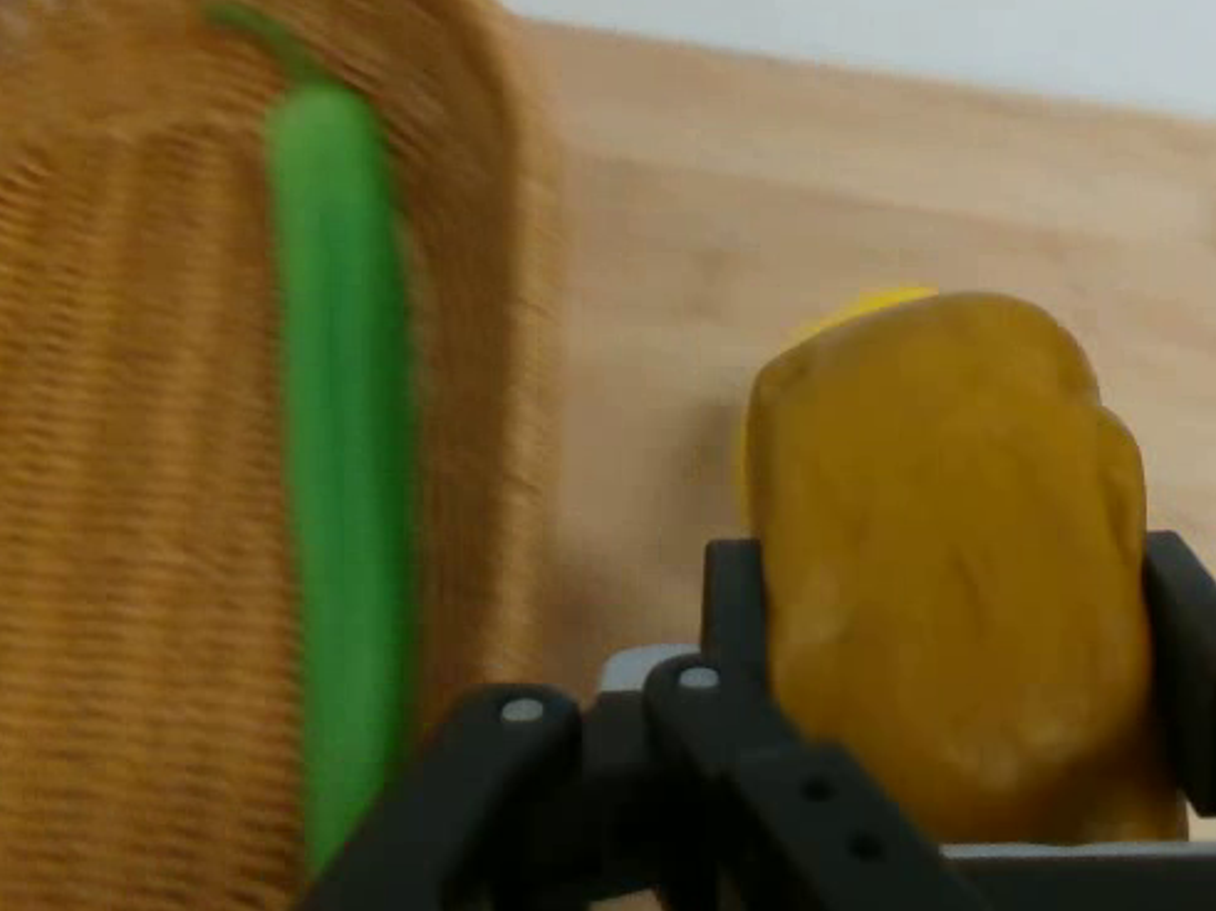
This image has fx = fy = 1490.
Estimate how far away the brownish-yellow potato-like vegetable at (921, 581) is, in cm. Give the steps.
Physical span ≈ 4.2 cm
Opposite edges: (770, 599), (1139, 556)
Span in the image = √((1139 − 770)² + (599 − 556)²) = 371 px
Depth = focal length × physical span / span in the image = 1490 × 4.2 / 371 = 16.9 cm
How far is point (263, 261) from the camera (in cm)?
43.2
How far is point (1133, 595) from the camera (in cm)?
16.8
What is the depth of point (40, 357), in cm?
42.2
